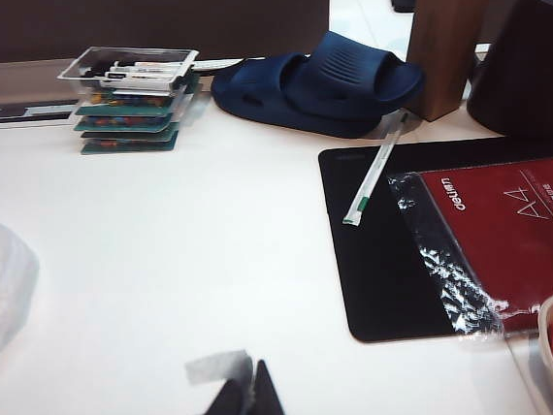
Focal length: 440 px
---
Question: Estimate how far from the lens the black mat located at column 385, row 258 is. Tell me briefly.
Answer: 17.9 inches.

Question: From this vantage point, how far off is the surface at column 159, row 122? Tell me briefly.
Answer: 24.5 inches or so.

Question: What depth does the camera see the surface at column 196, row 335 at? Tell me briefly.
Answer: Estimated at 16.2 inches.

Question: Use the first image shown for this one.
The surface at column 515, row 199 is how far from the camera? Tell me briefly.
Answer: About 19.6 inches from the camera.

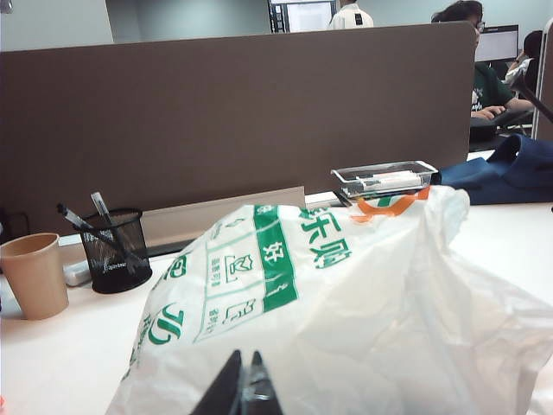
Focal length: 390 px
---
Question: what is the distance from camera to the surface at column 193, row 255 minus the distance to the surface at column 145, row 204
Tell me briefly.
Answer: Roughly -17.4 inches.

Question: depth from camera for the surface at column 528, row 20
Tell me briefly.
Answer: Roughly 177.3 inches from the viewpoint.

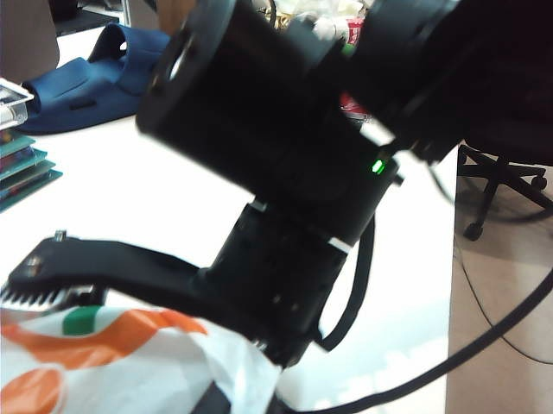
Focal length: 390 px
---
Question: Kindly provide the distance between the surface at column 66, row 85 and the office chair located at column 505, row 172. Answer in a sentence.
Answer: My estimate is 69.7 inches.

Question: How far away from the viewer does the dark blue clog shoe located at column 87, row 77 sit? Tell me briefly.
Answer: Maybe 22.6 inches.

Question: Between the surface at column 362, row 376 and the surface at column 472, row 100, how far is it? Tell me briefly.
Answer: Estimated: 9.1 inches.

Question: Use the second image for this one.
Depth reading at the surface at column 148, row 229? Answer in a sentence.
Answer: The camera is 28.7 inches from the surface at column 148, row 229.

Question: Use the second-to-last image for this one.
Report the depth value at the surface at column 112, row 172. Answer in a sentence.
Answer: The camera is 28.2 inches from the surface at column 112, row 172.

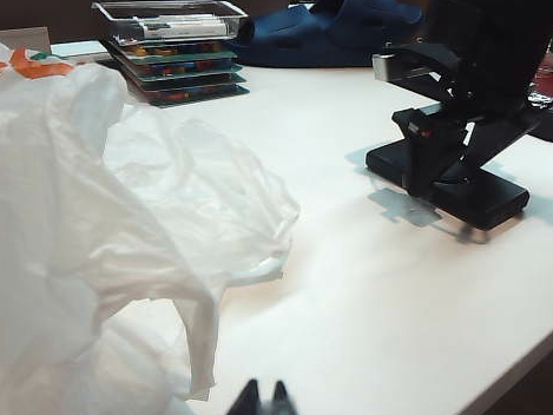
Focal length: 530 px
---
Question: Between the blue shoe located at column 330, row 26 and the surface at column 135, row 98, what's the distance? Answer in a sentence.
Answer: That's roughly 12.2 inches.

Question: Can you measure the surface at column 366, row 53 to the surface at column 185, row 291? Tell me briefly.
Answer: About 26.3 inches.

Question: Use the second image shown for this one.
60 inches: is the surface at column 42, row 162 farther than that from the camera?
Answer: no

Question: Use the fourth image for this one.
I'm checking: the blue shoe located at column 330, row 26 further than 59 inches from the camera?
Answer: no

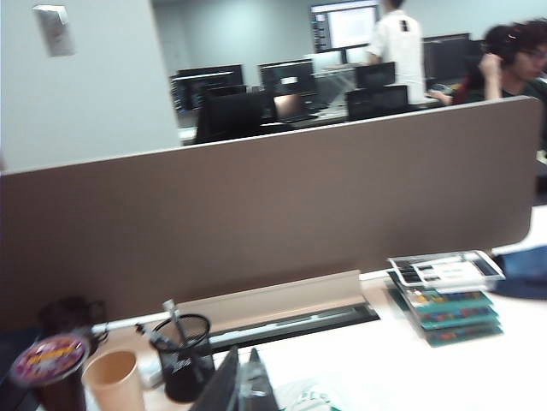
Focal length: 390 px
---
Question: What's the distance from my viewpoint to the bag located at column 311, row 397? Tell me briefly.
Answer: Around 14.8 inches.

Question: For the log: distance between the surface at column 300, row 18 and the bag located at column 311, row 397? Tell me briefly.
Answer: approx 182.8 inches

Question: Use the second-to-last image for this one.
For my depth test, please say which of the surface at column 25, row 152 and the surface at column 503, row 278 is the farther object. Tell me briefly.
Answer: the surface at column 503, row 278

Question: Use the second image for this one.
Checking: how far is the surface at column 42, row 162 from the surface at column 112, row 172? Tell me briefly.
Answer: Approximately 4.3 inches.

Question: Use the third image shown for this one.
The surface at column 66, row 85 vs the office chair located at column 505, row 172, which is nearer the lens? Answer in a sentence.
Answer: That's the surface at column 66, row 85.

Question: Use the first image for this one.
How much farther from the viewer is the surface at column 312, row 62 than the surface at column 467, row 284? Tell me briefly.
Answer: Approximately 5.8 inches.

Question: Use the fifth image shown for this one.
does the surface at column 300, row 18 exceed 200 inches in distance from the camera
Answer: no

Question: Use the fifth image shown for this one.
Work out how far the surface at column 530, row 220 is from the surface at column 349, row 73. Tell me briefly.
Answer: Approximately 123.5 inches.

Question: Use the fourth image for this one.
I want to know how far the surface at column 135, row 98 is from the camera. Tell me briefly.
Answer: Estimated at 25.4 inches.

